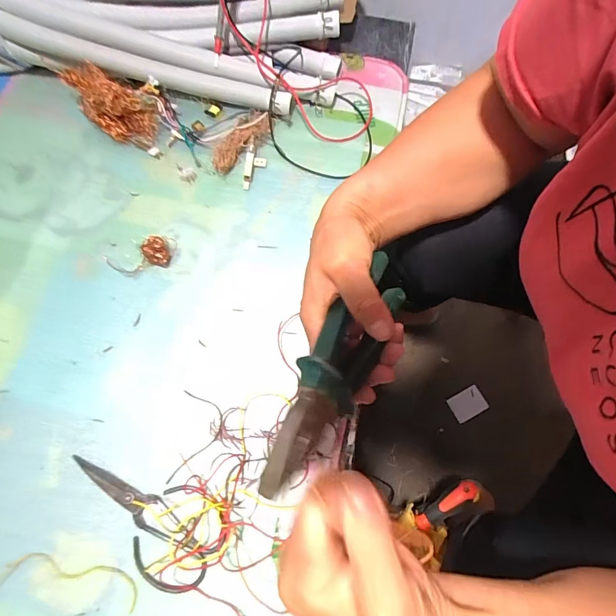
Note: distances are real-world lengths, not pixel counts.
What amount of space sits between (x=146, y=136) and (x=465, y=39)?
26.90 inches

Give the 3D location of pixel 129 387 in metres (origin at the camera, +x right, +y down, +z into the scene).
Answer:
(-0.226, 0.101, 0.476)

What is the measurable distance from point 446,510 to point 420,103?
76.4 cm

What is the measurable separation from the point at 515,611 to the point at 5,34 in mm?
848

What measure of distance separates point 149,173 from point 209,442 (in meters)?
0.394

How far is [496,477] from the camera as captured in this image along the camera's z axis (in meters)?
0.692

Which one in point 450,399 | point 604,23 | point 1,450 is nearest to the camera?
point 604,23

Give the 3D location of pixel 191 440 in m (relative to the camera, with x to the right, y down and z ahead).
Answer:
(-0.140, 0.159, 0.454)

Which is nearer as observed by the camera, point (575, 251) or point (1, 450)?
point (575, 251)

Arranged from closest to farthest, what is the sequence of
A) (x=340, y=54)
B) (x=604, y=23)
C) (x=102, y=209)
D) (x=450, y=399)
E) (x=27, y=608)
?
(x=604, y=23)
(x=27, y=608)
(x=102, y=209)
(x=340, y=54)
(x=450, y=399)

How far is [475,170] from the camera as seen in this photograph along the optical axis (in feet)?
0.995

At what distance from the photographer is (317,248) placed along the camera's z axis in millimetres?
269

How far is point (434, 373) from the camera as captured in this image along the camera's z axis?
0.755m

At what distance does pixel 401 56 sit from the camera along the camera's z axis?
0.652m

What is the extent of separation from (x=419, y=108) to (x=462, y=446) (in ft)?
2.255

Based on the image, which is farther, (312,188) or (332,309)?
(312,188)

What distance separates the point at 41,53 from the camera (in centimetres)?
54.6

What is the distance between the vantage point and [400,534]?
566mm

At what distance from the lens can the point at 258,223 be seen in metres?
0.532

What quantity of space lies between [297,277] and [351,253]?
0.259 metres

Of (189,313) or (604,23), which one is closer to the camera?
(604,23)

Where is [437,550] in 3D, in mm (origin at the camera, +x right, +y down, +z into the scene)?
(186, 349, 540)

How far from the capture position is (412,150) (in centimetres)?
30.7
